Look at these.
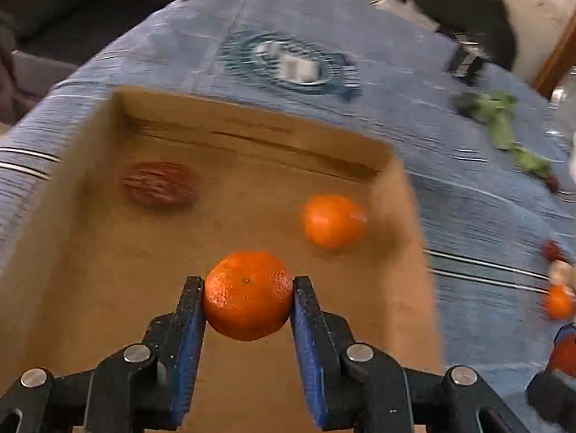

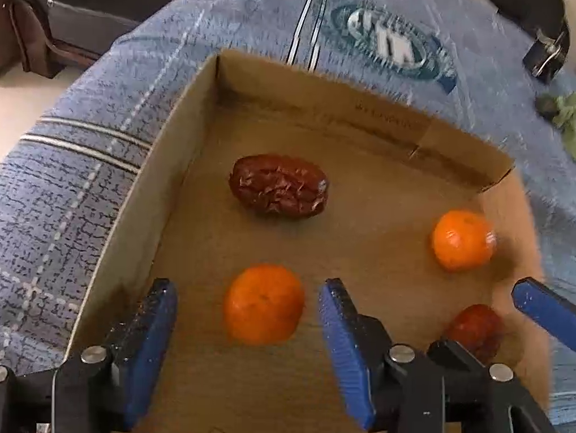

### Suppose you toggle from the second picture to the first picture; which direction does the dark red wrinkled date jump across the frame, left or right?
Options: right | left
left

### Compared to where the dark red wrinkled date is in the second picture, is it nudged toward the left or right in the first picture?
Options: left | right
left

